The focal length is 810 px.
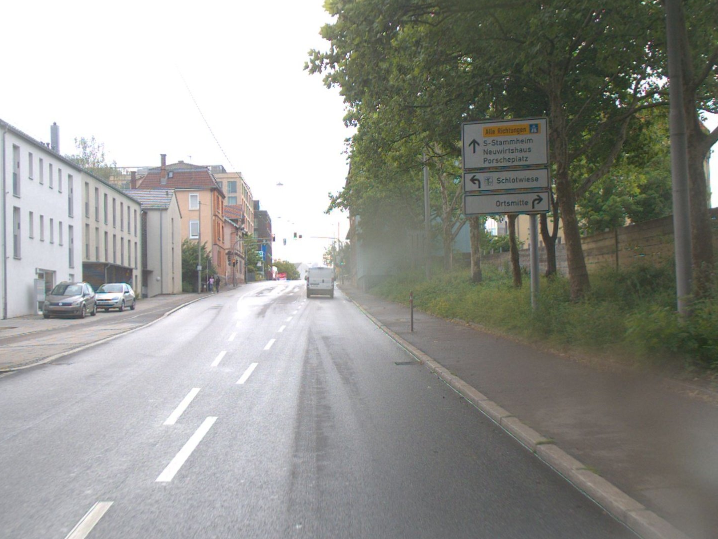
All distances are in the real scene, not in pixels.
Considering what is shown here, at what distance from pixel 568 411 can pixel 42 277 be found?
3659 cm

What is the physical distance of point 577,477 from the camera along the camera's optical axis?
6.34m

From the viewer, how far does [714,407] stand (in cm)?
855

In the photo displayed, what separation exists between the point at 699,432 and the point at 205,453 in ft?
14.6

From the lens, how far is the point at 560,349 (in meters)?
15.0

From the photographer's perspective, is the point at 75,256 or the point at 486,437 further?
the point at 75,256

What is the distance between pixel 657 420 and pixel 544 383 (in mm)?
2954

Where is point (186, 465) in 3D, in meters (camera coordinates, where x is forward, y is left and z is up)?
(6.69, 1.44, -1.56)

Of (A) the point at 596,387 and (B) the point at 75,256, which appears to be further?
(B) the point at 75,256

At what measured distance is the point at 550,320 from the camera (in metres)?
16.4

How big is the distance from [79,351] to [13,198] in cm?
2162

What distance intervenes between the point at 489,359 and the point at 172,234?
6598 centimetres

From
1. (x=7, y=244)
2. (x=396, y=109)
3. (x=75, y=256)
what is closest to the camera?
(x=396, y=109)

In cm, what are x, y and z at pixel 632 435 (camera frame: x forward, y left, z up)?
(749, -251, -145)

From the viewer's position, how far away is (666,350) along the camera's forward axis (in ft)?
35.3

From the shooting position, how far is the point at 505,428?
846cm

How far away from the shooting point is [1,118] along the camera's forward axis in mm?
35834

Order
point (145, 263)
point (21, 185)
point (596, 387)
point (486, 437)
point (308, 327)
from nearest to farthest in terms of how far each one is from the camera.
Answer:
point (486, 437) < point (596, 387) < point (308, 327) < point (21, 185) < point (145, 263)

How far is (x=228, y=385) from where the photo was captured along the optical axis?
11.7m

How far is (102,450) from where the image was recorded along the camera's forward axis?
289 inches

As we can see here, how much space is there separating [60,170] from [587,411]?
131 ft

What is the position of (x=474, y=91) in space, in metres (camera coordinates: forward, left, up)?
(21.38, -3.02, 4.44)

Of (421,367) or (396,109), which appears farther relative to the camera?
(396,109)
